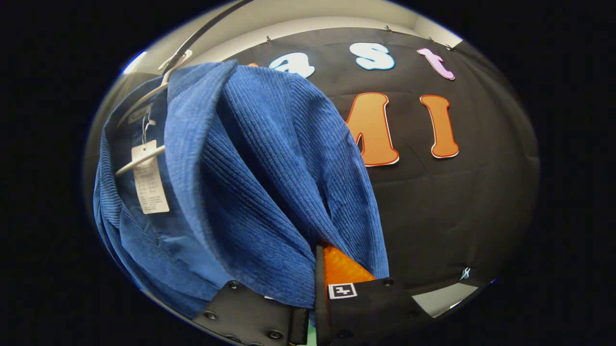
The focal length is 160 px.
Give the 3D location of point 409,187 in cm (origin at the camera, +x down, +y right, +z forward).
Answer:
(4.6, 37.9, 49.1)

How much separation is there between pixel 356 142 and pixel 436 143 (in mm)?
344

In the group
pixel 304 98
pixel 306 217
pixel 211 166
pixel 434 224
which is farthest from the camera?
pixel 434 224

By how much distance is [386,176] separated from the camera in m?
0.509

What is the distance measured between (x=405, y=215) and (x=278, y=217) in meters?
0.584

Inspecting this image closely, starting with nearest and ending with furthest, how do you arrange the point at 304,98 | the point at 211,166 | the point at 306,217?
1. the point at 211,166
2. the point at 306,217
3. the point at 304,98

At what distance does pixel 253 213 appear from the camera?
0.099m

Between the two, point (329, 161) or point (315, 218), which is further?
point (329, 161)

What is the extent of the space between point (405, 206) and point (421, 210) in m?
0.088

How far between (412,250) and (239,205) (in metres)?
0.746

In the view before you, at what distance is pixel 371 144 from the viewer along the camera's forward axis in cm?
50.3

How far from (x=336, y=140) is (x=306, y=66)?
0.649 meters

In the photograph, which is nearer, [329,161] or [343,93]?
[329,161]

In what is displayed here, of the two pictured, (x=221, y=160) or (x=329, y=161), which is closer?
(x=221, y=160)

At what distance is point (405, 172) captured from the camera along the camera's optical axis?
48.8 centimetres

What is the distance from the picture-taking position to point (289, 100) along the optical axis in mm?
129

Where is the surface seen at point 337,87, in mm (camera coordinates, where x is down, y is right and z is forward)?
(-399, 109, 500)

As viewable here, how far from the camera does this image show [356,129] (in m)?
0.506

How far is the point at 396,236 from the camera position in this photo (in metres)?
0.517

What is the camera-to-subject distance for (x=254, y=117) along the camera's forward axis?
95 millimetres

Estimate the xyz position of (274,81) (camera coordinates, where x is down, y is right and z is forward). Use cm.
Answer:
(-10.5, -3.4, 11.8)

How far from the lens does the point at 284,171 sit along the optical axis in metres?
0.106

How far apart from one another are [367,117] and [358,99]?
0.093 metres
